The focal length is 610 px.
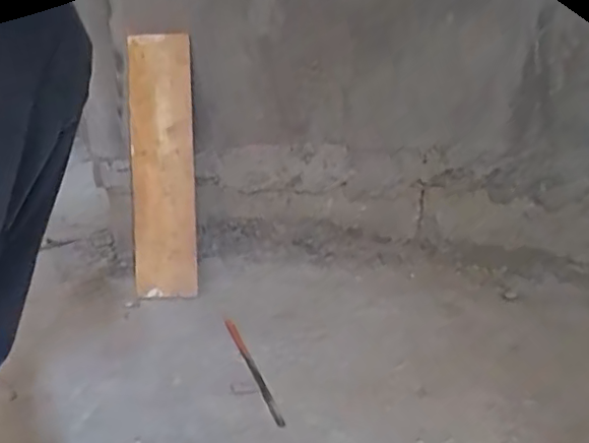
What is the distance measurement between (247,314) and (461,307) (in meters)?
0.426

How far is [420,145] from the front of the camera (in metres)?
1.288

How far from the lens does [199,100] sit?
127.2 centimetres

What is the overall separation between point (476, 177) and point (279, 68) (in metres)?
0.509

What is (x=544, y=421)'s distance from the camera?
93.4 centimetres

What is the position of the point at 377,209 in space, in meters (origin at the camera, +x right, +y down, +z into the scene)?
(0.189, -0.027, 1.390)

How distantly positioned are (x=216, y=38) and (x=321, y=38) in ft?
0.700

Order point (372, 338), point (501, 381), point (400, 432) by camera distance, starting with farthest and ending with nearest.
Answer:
point (372, 338) → point (501, 381) → point (400, 432)

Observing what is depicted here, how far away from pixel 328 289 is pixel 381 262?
152 mm

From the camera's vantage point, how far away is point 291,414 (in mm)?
928

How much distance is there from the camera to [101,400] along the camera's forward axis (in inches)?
36.14

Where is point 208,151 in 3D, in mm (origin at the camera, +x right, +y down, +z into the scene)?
(-184, -150, 1311)

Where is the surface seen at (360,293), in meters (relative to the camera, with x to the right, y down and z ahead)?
(0.134, 0.147, 1.252)

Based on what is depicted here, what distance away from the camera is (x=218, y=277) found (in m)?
1.309

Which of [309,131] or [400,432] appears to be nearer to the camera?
[400,432]

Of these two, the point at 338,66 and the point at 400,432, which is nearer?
the point at 400,432

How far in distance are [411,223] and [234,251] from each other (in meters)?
0.399

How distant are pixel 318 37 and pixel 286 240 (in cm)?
45.2

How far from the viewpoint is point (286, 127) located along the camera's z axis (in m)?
1.290

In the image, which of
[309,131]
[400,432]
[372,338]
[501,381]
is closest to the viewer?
[400,432]

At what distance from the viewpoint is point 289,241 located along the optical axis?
1399mm

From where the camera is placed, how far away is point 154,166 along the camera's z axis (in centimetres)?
121.7

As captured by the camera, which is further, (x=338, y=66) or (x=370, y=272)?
(x=370, y=272)
